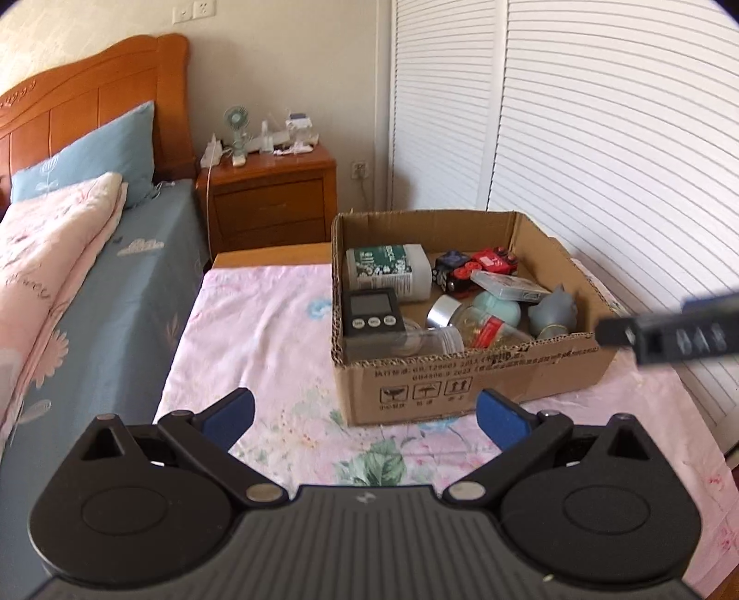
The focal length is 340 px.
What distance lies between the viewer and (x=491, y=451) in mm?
241

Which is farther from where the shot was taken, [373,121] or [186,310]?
[373,121]

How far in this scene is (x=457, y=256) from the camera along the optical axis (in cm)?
38.1

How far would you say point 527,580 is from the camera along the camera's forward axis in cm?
3.5

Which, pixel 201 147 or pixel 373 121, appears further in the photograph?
pixel 373 121

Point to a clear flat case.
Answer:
(508, 285)

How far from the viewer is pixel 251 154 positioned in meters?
1.135

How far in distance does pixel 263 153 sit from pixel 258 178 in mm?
222

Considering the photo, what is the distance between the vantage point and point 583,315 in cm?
29.5

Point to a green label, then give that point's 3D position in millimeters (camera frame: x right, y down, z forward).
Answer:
(388, 270), at (23, -38, 332)

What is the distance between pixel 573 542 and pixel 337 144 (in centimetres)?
155.8

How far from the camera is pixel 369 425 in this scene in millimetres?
263

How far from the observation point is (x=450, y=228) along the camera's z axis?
16.75 inches

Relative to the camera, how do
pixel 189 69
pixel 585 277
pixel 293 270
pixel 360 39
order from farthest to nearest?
pixel 360 39 > pixel 189 69 > pixel 293 270 > pixel 585 277

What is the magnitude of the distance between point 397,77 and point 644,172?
113.0 cm

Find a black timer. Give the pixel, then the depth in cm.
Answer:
(370, 316), 30.3 cm

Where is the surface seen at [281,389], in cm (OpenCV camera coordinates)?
(-7.4, 7.1, 29.4)

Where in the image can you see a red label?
(485, 328)

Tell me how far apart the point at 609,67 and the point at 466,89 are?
1.612ft

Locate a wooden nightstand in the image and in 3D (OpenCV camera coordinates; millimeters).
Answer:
[273,199], at (-304, -366, 1070)

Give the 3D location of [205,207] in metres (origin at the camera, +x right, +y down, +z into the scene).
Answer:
(-0.526, -0.338, 1.010)

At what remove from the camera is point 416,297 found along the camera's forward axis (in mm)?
343

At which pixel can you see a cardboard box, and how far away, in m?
(467, 374), 0.232 m
